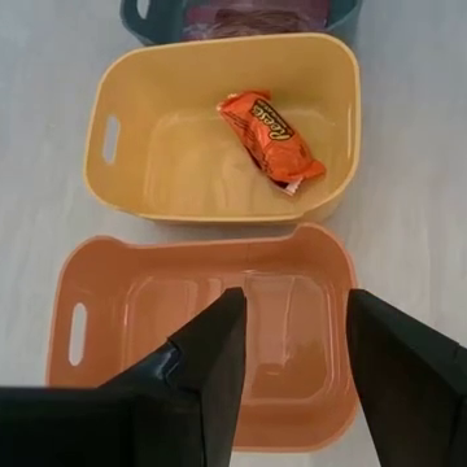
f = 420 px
**vertically in the picture, does the yellow tray located at column 173, row 173 go down or up to reach the orange tray located at column 142, row 287? Answer in JSON.**
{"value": "down"}

**If the robot picked up the orange-red wrapper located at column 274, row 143, would it need to carry it left or right to reach the yellow tray located at column 173, row 173? Answer in JSON.**
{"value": "left"}

**Does the orange-red wrapper exceed the width that fits between gripper fingers opened to 3 in? Answer in JSON.**
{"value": false}

